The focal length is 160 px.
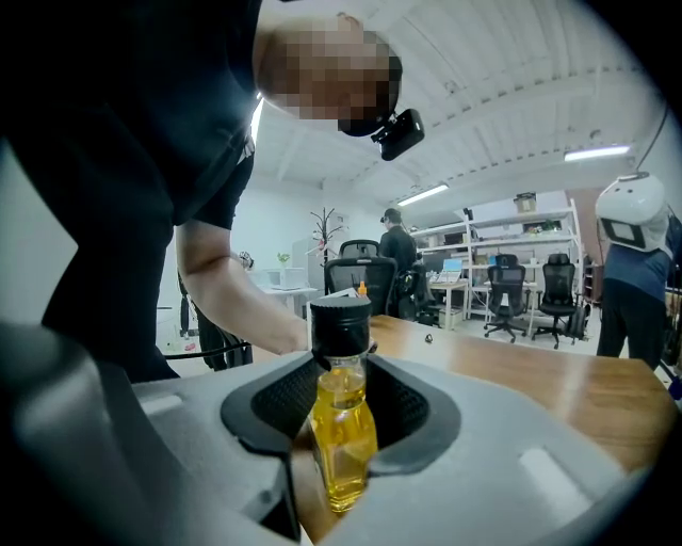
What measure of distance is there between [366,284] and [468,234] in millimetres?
2699

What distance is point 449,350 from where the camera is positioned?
1.246 ft

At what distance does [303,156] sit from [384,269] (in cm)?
262.1

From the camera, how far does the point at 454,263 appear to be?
7.796 ft

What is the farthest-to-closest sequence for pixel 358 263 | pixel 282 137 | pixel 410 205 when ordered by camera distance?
pixel 410 205 > pixel 282 137 > pixel 358 263

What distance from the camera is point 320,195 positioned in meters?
3.218

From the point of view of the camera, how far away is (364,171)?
9.597ft

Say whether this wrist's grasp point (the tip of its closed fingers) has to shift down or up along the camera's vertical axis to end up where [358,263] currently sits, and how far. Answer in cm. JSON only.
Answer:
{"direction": "up", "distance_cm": 11.6}

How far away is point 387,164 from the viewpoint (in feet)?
8.072

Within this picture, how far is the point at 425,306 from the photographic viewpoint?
7.720 feet

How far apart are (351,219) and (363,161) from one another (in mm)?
1217

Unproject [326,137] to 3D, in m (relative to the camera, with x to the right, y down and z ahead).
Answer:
(-0.240, -2.085, 2.026)

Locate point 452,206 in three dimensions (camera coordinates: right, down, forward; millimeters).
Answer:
(2652, -1623, 3289)

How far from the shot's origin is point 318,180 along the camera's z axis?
3213 mm

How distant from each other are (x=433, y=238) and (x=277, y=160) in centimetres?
367.5

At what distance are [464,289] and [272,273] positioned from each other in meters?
3.305

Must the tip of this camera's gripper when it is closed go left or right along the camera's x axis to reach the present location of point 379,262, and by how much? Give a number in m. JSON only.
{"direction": "right", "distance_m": 0.263}

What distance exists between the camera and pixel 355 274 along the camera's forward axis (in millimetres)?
1106

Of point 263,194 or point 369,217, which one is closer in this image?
point 263,194

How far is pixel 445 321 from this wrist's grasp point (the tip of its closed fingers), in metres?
2.661

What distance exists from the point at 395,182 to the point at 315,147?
1930 mm

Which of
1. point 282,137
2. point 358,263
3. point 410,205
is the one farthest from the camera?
point 410,205

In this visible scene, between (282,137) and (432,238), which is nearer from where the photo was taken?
(282,137)

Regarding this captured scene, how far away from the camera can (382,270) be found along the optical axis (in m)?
1.117

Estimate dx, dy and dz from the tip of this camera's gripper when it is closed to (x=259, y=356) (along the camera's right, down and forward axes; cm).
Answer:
(-21.9, 17.4, 27.7)

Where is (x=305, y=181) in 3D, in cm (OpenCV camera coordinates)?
(-77.4, -191.7, 306.2)

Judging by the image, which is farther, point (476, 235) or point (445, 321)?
point (476, 235)
